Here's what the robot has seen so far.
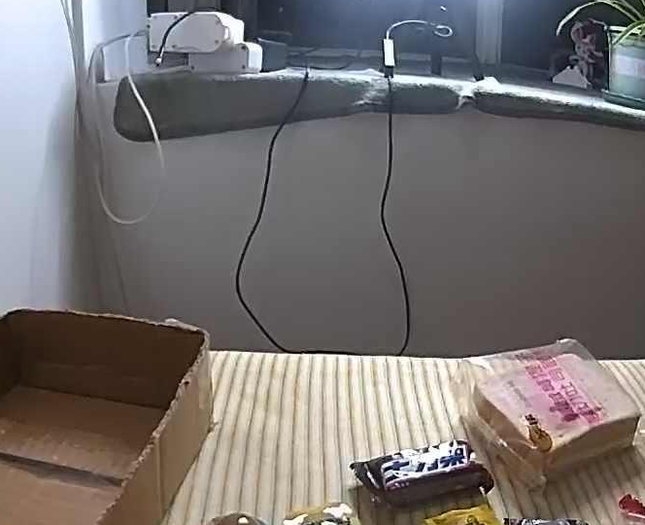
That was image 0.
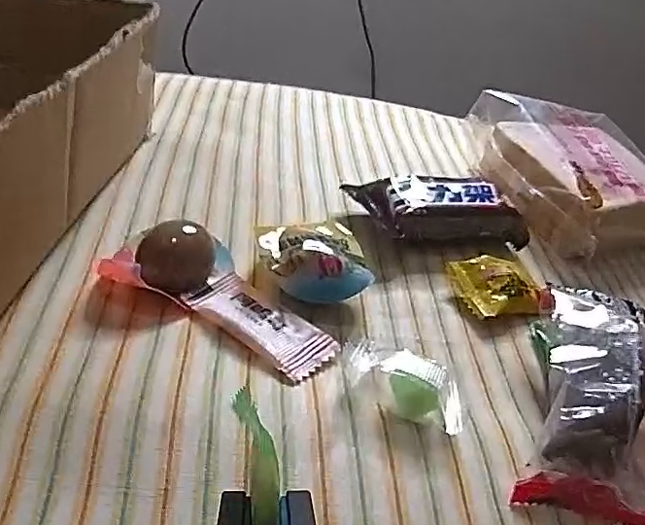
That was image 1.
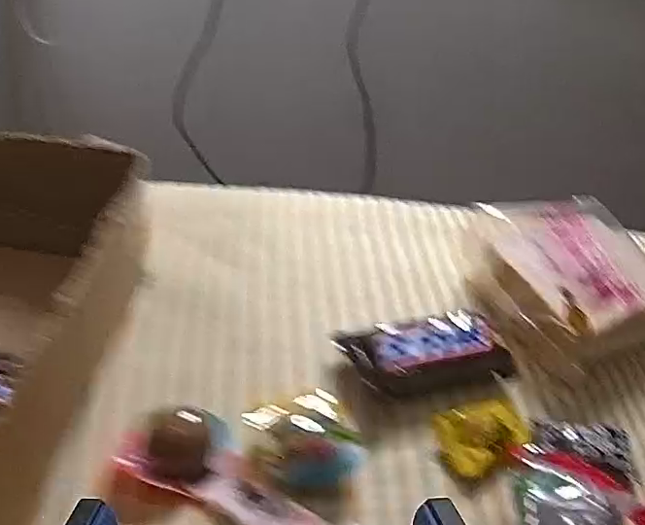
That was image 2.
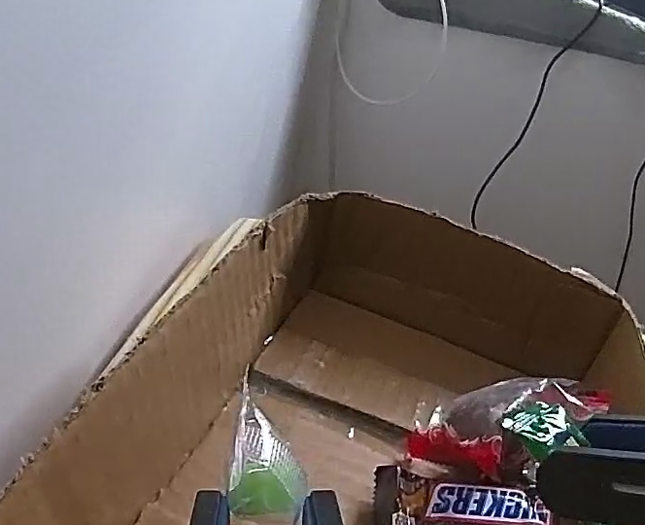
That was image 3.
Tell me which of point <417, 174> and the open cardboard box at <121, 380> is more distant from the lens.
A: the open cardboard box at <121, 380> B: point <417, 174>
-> B
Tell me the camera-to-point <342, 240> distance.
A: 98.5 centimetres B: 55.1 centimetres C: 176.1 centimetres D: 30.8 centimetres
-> D
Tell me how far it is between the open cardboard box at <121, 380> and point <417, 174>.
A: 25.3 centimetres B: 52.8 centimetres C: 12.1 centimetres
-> B
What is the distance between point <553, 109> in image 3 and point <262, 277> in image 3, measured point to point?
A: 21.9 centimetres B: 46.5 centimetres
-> B
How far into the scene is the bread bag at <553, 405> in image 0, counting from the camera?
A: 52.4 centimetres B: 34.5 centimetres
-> B
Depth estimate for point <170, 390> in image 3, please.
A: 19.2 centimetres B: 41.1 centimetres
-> A
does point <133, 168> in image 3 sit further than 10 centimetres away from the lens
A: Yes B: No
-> A
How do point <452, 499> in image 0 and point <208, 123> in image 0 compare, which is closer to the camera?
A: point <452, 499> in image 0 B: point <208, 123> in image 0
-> A
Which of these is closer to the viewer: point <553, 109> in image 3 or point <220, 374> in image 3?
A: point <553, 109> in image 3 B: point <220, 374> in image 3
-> B
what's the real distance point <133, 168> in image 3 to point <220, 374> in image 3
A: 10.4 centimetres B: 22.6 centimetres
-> A
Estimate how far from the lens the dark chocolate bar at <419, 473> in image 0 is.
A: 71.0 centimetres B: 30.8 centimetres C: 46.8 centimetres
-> B
